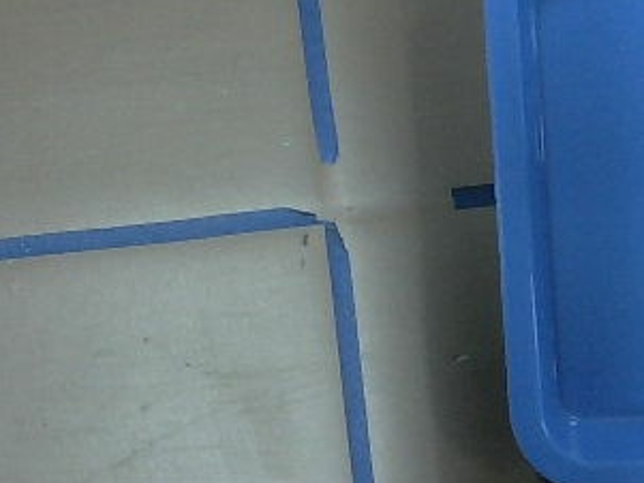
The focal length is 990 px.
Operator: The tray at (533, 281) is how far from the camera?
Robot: 43.1 cm.
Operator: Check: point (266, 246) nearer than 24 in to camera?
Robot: Yes.
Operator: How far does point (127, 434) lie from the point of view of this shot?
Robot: 49.2 cm.
